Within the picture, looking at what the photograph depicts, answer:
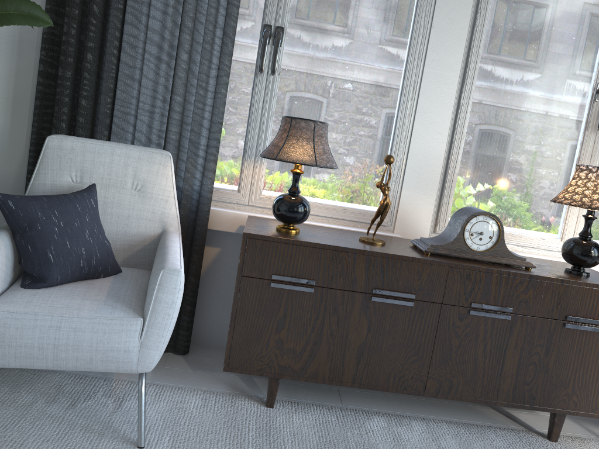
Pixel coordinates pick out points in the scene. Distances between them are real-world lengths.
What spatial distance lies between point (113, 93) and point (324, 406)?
1409 mm

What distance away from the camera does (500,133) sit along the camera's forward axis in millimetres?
2215

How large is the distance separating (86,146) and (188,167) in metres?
0.37

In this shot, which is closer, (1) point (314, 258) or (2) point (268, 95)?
(1) point (314, 258)

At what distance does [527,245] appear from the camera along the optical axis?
2254 mm

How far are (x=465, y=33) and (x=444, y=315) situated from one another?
116 centimetres

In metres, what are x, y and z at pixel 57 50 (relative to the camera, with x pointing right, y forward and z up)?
(-0.92, 1.96, 0.58)

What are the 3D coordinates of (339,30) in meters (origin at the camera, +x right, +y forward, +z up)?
(0.16, 2.13, 0.71)

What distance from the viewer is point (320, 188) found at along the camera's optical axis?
7.23ft

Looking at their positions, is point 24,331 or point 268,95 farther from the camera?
point 268,95

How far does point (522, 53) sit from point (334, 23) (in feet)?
2.63

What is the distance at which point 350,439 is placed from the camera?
1686 mm

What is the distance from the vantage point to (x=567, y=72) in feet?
7.21

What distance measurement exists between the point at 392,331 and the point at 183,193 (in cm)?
93

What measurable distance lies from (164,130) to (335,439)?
49.5 inches

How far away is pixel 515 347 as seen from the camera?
1789 mm

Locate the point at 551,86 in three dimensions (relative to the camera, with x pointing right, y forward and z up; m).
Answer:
(1.07, 2.20, 0.50)

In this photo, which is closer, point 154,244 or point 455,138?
point 154,244

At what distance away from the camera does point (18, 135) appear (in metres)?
2.09

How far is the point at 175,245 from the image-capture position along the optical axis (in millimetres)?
1700

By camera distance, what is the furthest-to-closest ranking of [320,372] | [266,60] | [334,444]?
1. [266,60]
2. [320,372]
3. [334,444]

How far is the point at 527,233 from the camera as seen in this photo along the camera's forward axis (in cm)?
228

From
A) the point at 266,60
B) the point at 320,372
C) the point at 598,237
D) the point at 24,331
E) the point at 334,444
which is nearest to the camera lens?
the point at 24,331
